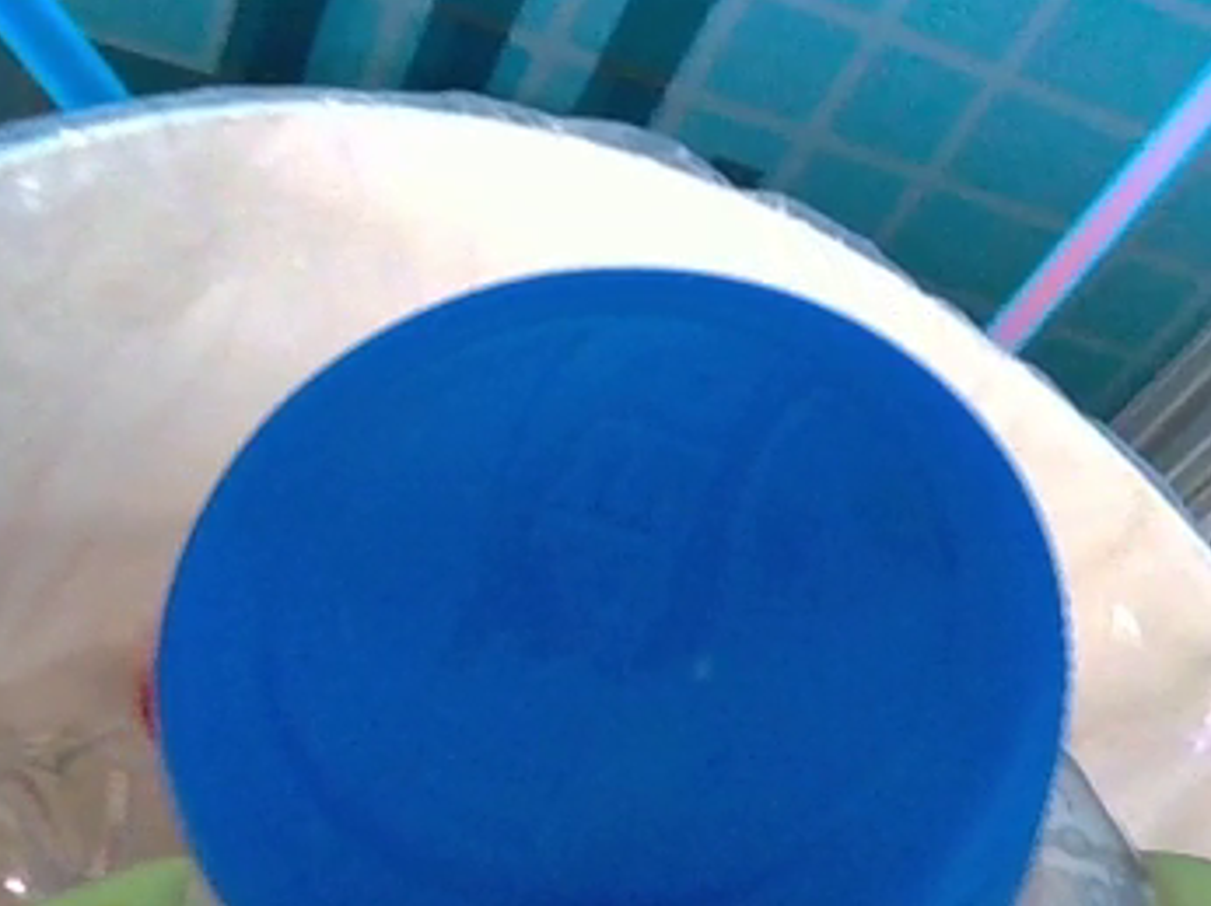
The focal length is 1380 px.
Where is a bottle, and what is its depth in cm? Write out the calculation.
Pixel: (617, 669)
Opposite edges: (169, 766), (1065, 766)
Size in pixels = 1065 - 169 = 896 px
Physical size: about 3.8 cm
Depth = focal length * physical size / size in pixels = 1380 * 3.8 / 896 = 5.9 cm
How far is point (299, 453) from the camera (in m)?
0.066
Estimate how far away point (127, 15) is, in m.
0.316
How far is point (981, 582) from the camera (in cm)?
6.1
